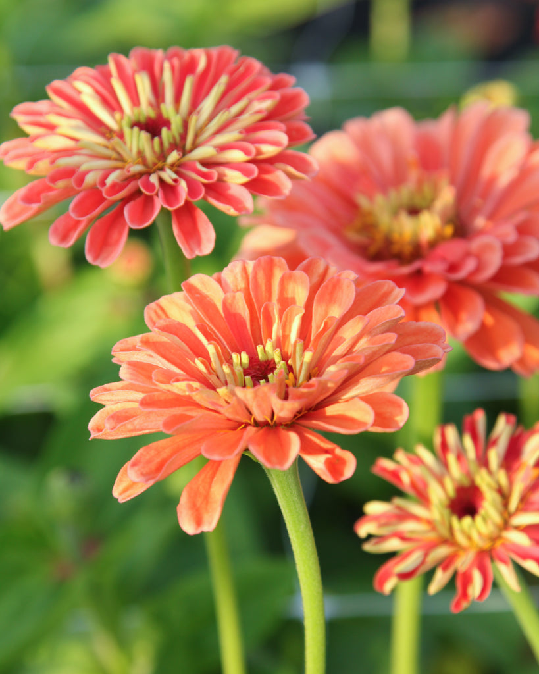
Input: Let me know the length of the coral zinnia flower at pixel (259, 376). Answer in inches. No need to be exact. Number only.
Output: 3
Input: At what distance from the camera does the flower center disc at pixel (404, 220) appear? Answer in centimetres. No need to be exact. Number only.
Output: 37
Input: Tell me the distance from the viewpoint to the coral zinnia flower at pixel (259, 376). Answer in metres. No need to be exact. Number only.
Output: 0.28
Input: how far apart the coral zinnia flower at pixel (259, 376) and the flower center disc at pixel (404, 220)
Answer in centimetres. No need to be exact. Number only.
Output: 11
